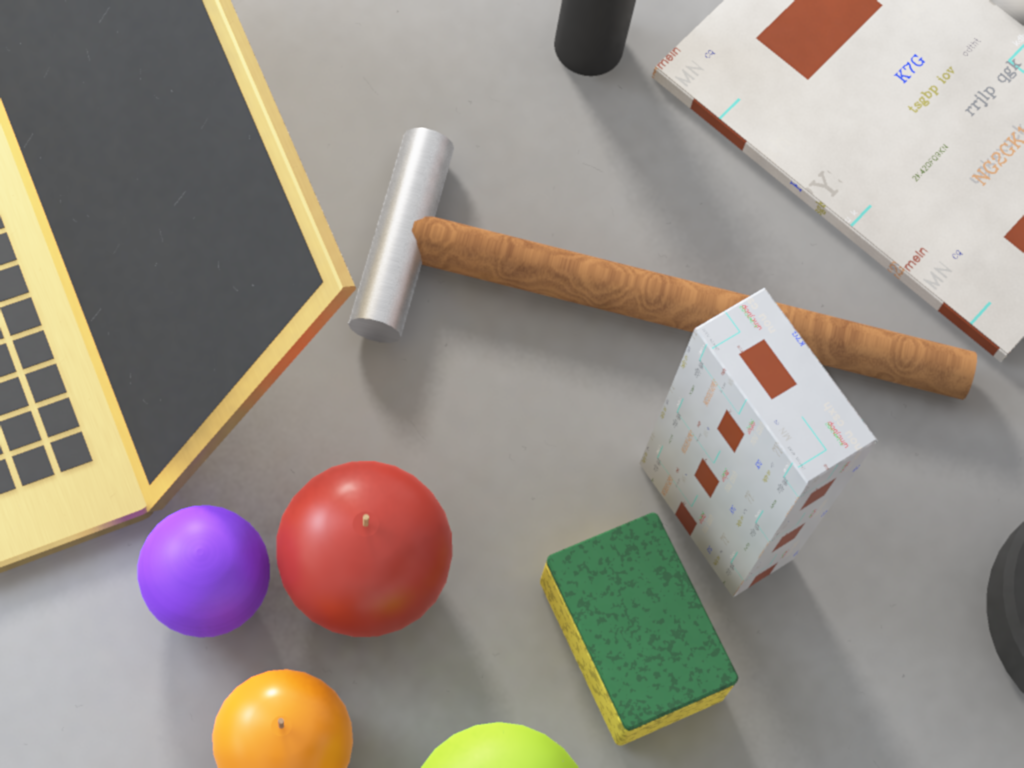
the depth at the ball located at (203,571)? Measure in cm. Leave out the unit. 91.5
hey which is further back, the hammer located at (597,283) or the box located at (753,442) hammer
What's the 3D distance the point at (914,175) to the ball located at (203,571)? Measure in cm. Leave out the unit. 43.1
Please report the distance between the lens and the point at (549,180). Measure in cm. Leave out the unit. 107.0
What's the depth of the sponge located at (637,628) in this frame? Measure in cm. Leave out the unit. 94.3
